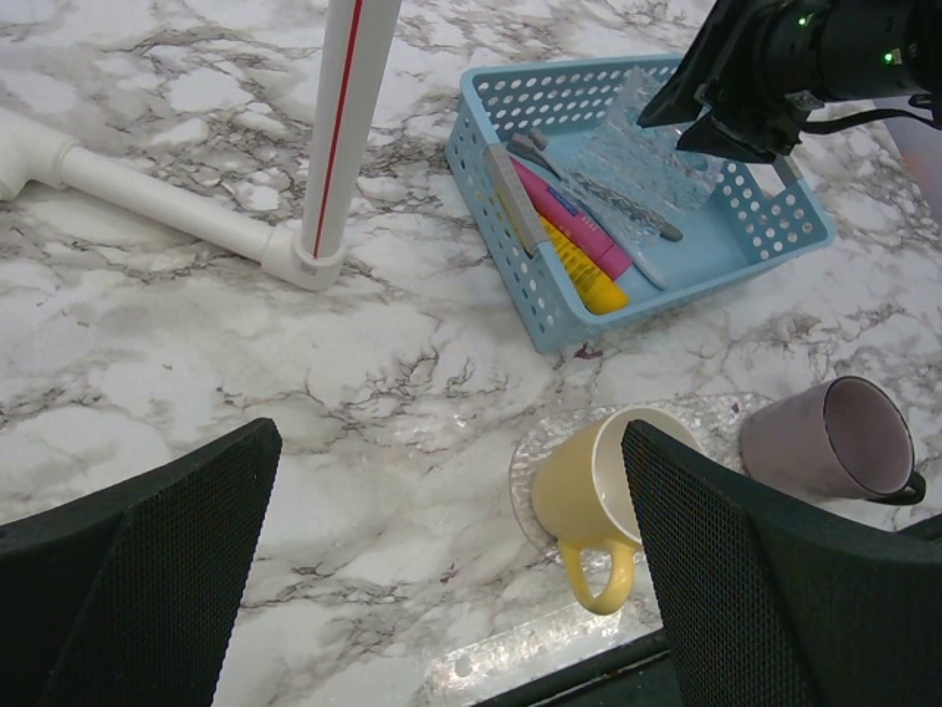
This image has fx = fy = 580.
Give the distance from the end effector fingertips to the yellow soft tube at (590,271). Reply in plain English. Distance from the fingertips to the yellow soft tube at (590,271): 13.1 inches.
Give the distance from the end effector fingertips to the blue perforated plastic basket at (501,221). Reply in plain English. Distance from the fingertips to the blue perforated plastic basket at (501,221): 12.1 inches.
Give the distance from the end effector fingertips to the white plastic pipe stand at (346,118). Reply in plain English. Distance from the fingertips to the white plastic pipe stand at (346,118): 6.4 inches.
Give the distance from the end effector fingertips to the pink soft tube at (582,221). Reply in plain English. Distance from the fingertips to the pink soft tube at (582,221): 14.1 inches.
